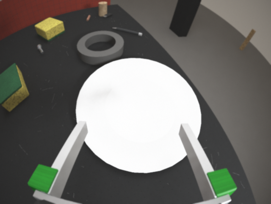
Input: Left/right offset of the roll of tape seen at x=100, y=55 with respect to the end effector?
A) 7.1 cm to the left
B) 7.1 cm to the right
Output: A)
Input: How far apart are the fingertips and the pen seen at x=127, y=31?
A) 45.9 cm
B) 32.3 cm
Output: B)
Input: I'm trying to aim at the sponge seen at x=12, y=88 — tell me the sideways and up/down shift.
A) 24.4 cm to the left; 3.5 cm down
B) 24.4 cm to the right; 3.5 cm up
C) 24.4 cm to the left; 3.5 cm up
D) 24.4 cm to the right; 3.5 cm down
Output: C)
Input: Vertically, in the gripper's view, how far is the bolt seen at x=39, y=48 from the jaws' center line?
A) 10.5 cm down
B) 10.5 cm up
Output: B)
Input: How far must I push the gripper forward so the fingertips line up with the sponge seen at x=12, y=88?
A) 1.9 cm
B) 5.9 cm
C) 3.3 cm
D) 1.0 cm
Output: B)
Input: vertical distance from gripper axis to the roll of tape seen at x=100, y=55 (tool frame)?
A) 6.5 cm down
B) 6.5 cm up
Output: B)
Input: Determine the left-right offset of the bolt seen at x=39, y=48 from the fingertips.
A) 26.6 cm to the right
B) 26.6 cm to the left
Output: B)
